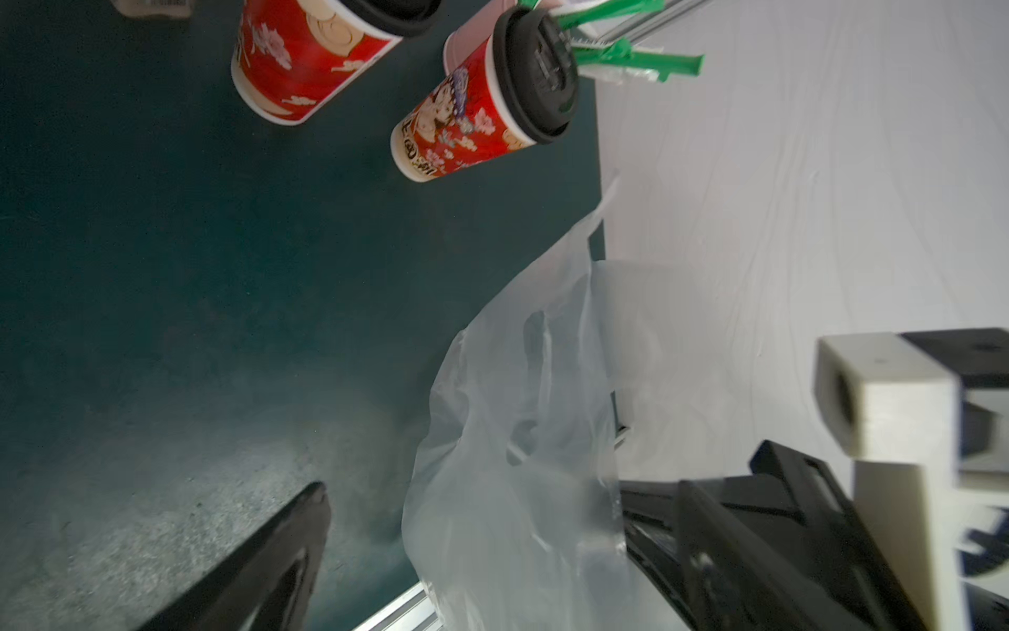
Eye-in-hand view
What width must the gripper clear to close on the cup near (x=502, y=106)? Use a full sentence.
The width across the cup near (x=502, y=106) works out to 8.1 cm.
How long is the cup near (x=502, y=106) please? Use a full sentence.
The actual length of the cup near (x=502, y=106) is close to 15.9 cm.
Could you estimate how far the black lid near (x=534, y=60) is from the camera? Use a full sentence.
The scene depth at the black lid near (x=534, y=60) is 23.3 cm.
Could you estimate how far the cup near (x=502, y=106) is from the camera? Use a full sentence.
The distance from the camera to the cup near (x=502, y=106) is 24.2 cm.
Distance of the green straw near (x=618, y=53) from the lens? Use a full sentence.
The z-distance from the camera to the green straw near (x=618, y=53) is 29.6 cm.
